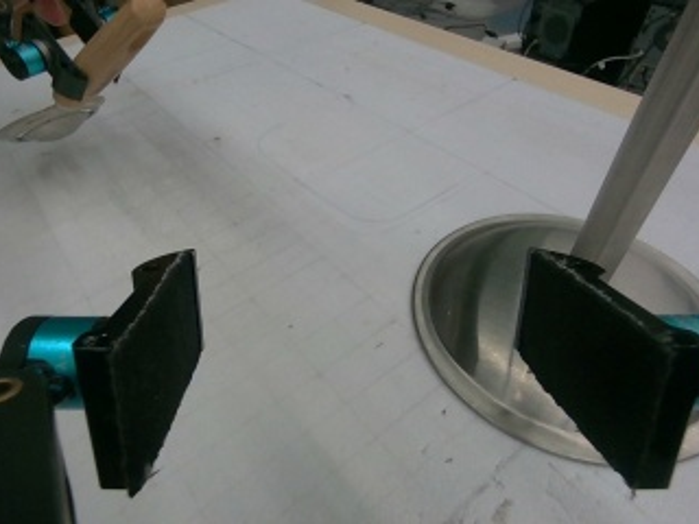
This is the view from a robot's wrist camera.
Range to the surface at (38, 241)?
28.2 cm.
camera to the surface at (267, 258) distance pls
Roughly 26.9 cm from the viewpoint.
Which of the surface at (221, 241) and the surface at (442, 435) is at the greater distance from the camera?
That would be the surface at (221, 241).
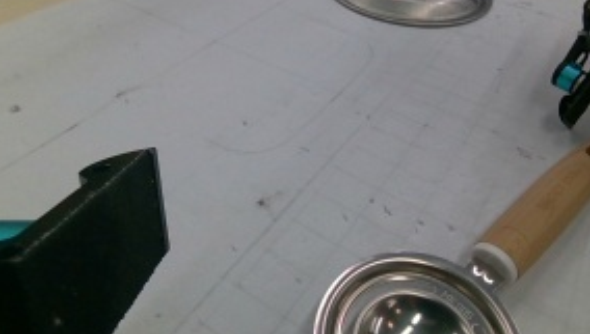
Range to the surface at (239, 94)?
27.4 cm.
camera to the surface at (341, 293) distance pls
Roughly 17.9 cm from the viewpoint.
Which of the surface at (528, 185) and the surface at (312, 90) is at the greater distance from the camera?
That would be the surface at (312, 90).
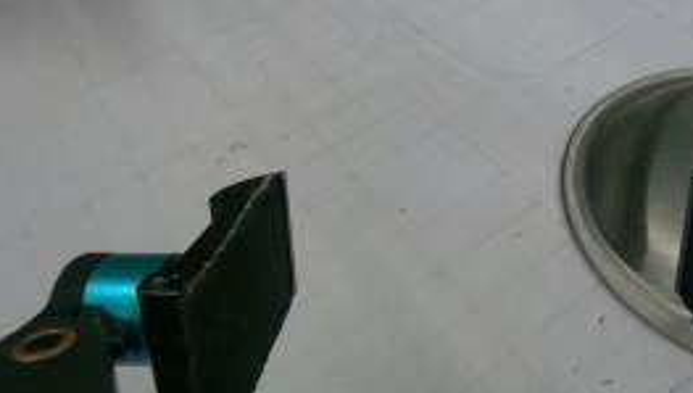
Range to the surface at (449, 180)?
22.5 cm.
camera to the surface at (309, 127) distance pls
Roughly 26.0 cm from the viewpoint.
Which of the surface at (133, 83) and the surface at (359, 154) is at the greater distance from the camera?
That would be the surface at (133, 83).
